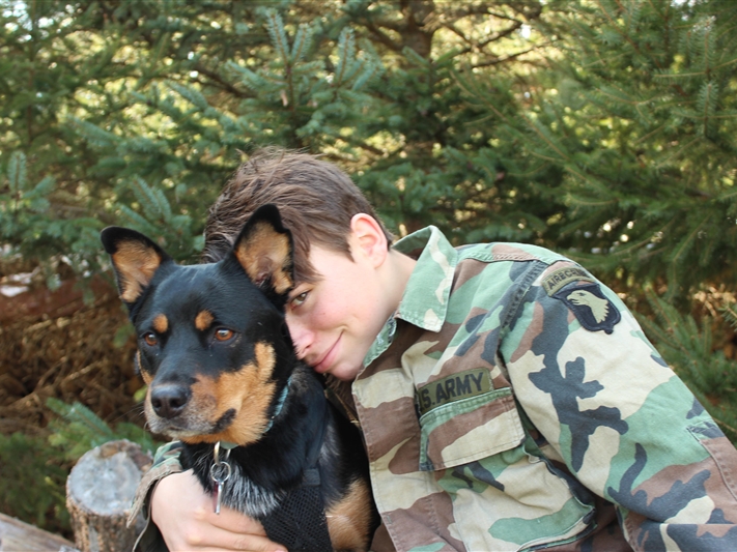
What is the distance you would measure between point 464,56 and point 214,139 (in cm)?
244

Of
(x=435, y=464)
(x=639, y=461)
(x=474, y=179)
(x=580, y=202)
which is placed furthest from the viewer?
(x=474, y=179)

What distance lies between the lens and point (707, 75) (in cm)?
292

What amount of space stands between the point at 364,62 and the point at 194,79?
188cm

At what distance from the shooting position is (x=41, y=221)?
11.5ft

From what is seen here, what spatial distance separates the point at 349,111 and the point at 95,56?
1.88 metres

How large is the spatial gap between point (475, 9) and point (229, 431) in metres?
4.22

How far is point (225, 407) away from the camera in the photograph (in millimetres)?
2017

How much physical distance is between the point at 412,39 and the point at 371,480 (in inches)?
159

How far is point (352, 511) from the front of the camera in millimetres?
2275

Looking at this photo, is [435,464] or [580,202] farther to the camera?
[580,202]

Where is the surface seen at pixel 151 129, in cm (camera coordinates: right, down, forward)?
(-131, -88, 390)

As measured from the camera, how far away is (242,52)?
4.81 m

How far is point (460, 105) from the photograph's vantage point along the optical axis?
4.40 meters

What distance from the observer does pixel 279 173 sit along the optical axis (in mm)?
2415

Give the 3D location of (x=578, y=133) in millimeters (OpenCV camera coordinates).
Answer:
(1220, -830, 3779)

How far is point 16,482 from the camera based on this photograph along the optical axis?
434 centimetres

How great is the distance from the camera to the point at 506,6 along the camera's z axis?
5.16m

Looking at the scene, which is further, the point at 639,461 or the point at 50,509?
the point at 50,509

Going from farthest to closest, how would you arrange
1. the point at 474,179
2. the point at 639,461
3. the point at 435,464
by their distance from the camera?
the point at 474,179 > the point at 435,464 > the point at 639,461

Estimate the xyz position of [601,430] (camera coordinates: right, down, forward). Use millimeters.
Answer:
(618, 410, 1729)

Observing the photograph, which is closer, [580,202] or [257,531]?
[257,531]

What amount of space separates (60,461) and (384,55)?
4.11 meters
